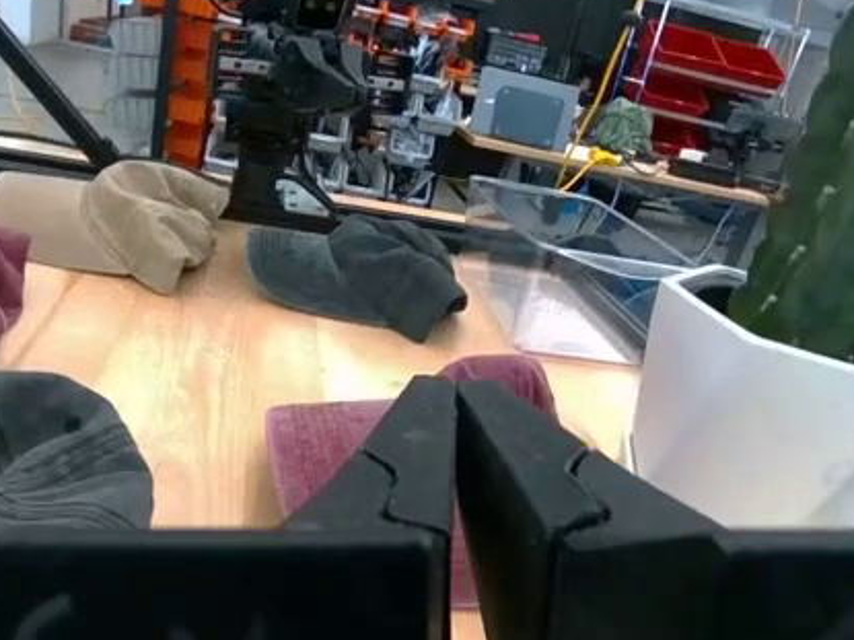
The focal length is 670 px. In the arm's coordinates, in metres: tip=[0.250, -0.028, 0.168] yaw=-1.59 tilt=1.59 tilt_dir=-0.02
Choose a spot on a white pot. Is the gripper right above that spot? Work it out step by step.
White pot: pixel (778, 429)
Where the gripper would land: below the image
Offset right in the image ≈ 0.190 m
Offset up in the image ≈ 0.172 m
Image right, in the arm's axes = (cos(yaw), sin(yaw)) = (cos(-1.59), sin(-1.59)) = (-0.019, -1.000)
Image up, in the arm's axes = (-sin(yaw), cos(yaw)) = (1.000, -0.019)
Move = offset right * image right + offset up * image up = 0.190 * (-0.019, -1.000) + 0.172 * (1.000, -0.019) = (0.168, -0.193) m
Target = tip + move = (0.250, -0.028) + (0.168, -0.193) = (0.418, -0.221) m
Length of the move = sqrt(0.168^2 + (-0.193)^2) = 0.256 m
Lined up (within 0.02 m)? 0.256 >= 0.02, so no
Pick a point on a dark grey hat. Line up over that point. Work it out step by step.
Dark grey hat: pixel (367, 274)
Where the gripper would land: below the image
Offset right in the image ≈ -0.001 m
Offset up in the image ≈ 0.430 m
Image right, in the arm's axes = (cos(yaw), sin(yaw)) = (cos(-1.59), sin(-1.59)) = (-0.019, -1.000)
Image up, in the arm's axes = (-sin(yaw), cos(yaw)) = (1.000, -0.019)
Move = offset right * image right + offset up * image up = -0.001 * (-0.019, -1.000) + 0.430 * (1.000, -0.019) = (0.430, -0.007) m
Target = tip + move = (0.250, -0.028) + (0.430, -0.007) = (0.680, -0.035) m
Length of the move = sqrt(0.430^2 + (-0.007)^2) = 0.430 m
Lined up before the move (within 0.02 m)? 0.430 >= 0.02, so no
